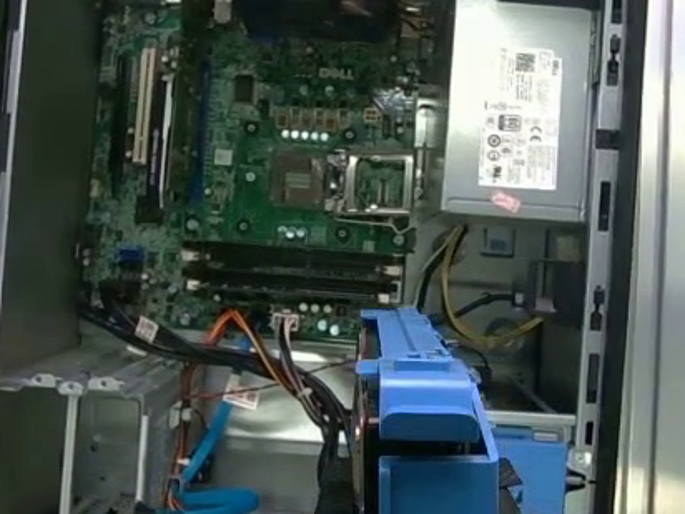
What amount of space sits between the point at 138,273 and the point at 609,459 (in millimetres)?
346

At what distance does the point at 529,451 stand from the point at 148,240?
0.312m

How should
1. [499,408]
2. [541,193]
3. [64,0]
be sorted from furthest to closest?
[64,0]
[499,408]
[541,193]

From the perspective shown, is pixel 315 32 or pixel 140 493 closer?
pixel 140 493

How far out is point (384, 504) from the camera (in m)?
0.115

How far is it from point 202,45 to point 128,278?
18.0cm

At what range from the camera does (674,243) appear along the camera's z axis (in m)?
0.512

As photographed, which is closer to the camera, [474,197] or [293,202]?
[474,197]

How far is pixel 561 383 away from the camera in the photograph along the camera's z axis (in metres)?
0.402

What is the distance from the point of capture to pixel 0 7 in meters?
0.347

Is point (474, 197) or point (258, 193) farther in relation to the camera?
point (258, 193)

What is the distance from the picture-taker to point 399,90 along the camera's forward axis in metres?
0.496

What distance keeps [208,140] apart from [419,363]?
0.400 metres

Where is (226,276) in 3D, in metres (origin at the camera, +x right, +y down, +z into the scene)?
(-0.085, 0.014, 0.495)

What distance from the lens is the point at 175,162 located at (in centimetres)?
44.2

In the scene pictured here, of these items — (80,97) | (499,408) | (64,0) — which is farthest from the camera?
(80,97)

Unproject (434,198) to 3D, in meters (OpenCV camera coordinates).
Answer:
(0.056, -0.035, 0.395)

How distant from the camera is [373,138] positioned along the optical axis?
1.629ft

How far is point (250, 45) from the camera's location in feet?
1.642

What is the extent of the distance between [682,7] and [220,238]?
41.0 centimetres

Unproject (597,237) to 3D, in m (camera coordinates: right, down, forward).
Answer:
(0.136, -0.011, 0.345)

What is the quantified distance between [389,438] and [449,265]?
1.296 ft

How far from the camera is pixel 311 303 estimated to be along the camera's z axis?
19.40 inches
